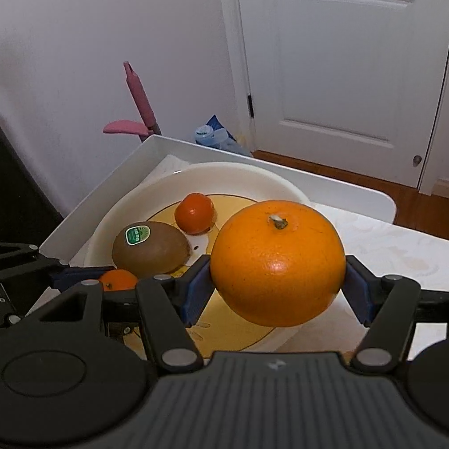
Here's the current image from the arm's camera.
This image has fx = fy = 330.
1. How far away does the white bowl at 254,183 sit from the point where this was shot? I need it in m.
Roughly 0.309 m.
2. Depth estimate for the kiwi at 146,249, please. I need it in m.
It's about 0.241 m away.
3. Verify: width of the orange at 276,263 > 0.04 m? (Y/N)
Y.
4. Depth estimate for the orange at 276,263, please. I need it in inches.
The depth is 4.4 in.
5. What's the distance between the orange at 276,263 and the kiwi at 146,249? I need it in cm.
Around 16.6 cm.
